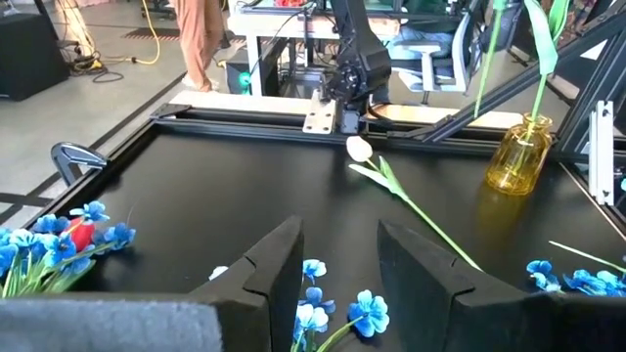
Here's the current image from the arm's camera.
Query: Is the red tulip @ x=83, y=230 further left than the gripper is? True or false?
Result: true
Query: Must the jaws be moved left so they line up with the yellow vase @ x=514, y=170? True or false?
Result: false
Query: Could you estimate how far the green stem @ x=342, y=331 is from the fingertips of the gripper, in centimeters? Just the number.
Result: 22.5
